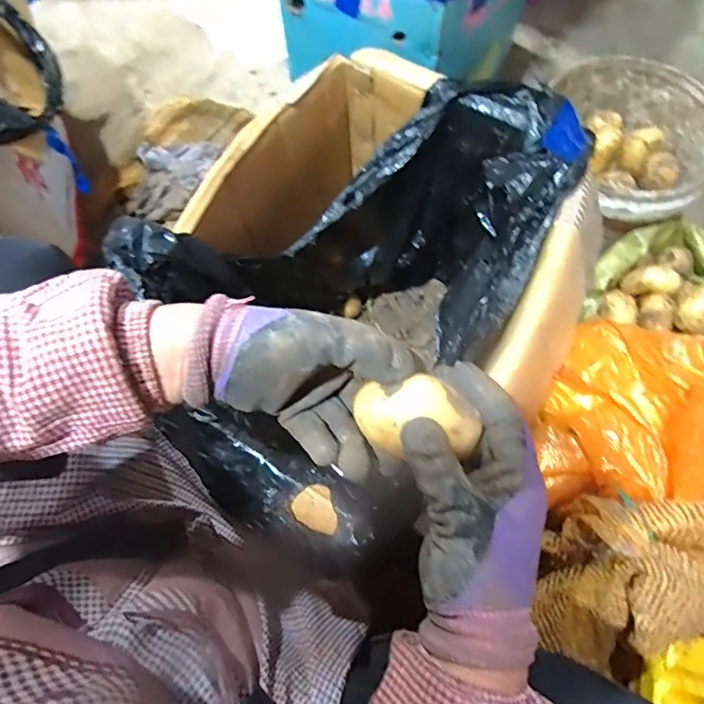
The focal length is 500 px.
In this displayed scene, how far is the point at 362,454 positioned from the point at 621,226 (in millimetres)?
581

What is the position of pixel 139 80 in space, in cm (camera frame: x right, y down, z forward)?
(-48.6, -61.9, 114.0)

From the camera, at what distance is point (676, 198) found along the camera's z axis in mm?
664

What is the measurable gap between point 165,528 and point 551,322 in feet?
1.367

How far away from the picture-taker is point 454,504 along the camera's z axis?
0.260 metres

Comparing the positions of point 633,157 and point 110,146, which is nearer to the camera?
point 633,157

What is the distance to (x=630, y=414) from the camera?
0.519 m

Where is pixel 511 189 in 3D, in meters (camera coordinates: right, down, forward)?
(0.162, -0.166, 0.509)

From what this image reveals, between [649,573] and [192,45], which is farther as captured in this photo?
[192,45]

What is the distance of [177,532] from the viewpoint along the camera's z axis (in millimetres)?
450

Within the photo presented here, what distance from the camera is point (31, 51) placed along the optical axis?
29.94 inches

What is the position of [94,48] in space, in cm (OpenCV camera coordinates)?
(-59.4, -69.8, 114.9)

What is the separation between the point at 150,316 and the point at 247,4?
4.482ft

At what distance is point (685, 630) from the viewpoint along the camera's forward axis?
416 millimetres

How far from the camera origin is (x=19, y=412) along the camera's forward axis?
0.257m

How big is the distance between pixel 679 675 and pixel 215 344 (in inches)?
19.12

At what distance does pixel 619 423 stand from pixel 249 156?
19.56 inches

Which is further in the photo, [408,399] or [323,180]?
[323,180]

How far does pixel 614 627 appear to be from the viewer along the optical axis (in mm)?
476

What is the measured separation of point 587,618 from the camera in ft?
1.669

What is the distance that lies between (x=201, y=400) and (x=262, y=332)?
0.056 meters

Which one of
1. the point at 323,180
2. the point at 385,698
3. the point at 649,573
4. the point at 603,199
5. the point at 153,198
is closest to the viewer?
the point at 385,698

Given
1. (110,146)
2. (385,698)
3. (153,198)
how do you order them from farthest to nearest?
(110,146) → (153,198) → (385,698)
